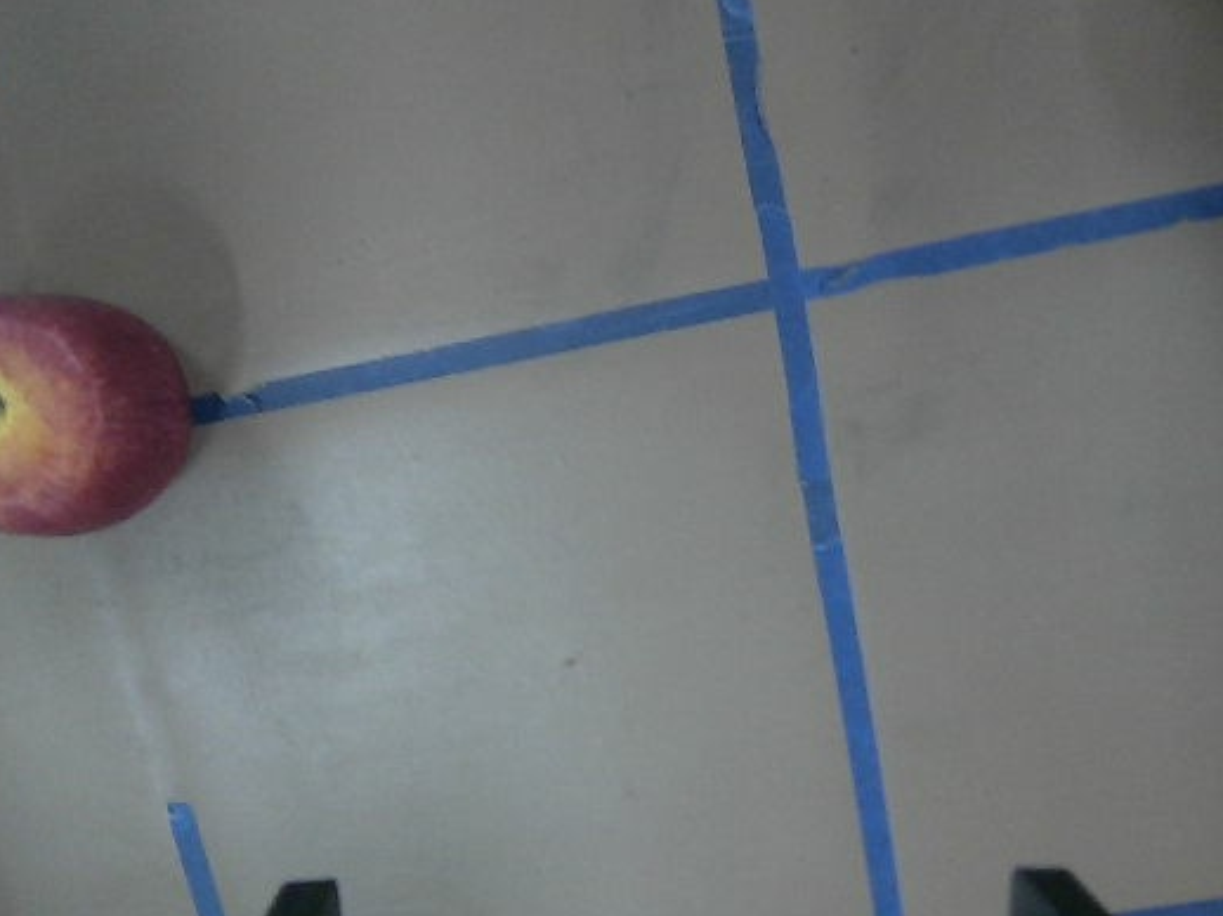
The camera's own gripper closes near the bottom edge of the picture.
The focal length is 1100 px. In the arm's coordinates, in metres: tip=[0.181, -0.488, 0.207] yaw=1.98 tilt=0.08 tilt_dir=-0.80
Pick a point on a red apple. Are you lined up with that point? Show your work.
Red apple: pixel (41, 407)
Going straight down, the gripper lands at: (671, 586)
Gap right in the picture ≈ -0.177 m
Gap up in the picture ≈ 0.067 m
Picture right, in the arm's axes = (cos(yaw), sin(yaw)) = (cos(1.98), sin(1.98)) = (-0.398, 0.917)
Picture up, in the arm's axes = (-sin(yaw), cos(yaw)) = (-0.917, -0.398)
Move = gap right × picture right + gap up × picture up = -0.177 × (-0.398, 0.917) + 0.067 × (-0.917, -0.398) = (0.009, -0.189) m
Target = tip + move = (0.181, -0.488) + (0.009, -0.189) = (0.190, -0.677) m
Distance to move = √(0.009² + (-0.189)²) = 0.189 m
Lined up (within 0.02 m)? 0.189 ≥ 0.02, so no
